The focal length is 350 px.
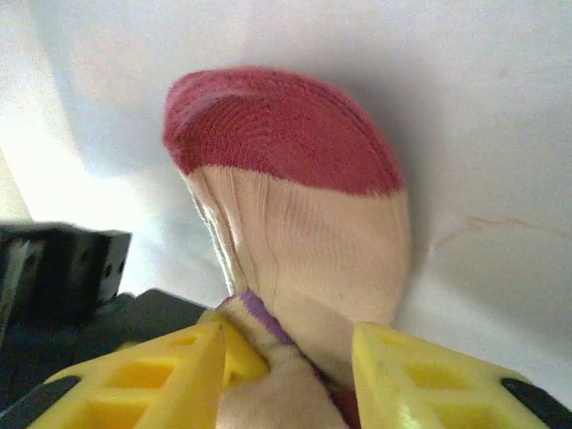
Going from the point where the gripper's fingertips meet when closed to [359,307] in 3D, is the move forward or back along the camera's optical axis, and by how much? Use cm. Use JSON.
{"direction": "forward", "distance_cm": 2.4}

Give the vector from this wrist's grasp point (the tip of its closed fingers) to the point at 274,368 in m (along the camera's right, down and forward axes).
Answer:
(-0.005, 0.026, 0.041)

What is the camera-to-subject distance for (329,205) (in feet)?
0.359

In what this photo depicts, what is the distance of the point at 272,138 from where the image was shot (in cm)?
11.2

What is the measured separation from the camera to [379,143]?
0.301 ft

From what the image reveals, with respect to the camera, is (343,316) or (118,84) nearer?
(343,316)

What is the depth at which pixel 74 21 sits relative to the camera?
0.646ft

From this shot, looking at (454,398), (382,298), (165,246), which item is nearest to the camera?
(454,398)

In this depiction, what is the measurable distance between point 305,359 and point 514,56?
11.9 cm

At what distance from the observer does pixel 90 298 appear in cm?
14.3

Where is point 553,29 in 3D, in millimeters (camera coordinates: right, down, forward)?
(48, -33, 62)

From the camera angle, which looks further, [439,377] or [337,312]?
[337,312]

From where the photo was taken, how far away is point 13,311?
0.116 m

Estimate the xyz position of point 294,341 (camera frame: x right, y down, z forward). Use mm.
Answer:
(4, 51, 141)

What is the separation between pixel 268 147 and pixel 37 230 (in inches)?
3.35

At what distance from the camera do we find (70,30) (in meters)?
0.205

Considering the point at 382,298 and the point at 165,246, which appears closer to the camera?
the point at 382,298

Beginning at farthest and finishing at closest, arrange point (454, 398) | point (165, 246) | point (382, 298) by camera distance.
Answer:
point (165, 246), point (382, 298), point (454, 398)

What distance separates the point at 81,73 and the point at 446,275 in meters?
0.236

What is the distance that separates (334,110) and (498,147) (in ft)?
0.133

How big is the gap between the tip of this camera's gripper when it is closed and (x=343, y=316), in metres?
0.035

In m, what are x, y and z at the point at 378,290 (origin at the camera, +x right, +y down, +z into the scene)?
(0.030, 0.024, 0.111)

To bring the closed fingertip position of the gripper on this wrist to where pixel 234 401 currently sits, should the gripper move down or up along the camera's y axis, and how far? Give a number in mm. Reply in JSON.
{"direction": "down", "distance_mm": 33}

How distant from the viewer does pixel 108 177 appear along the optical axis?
25.6 centimetres

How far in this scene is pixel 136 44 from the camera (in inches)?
6.34

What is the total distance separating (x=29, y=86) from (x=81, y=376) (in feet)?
1.133
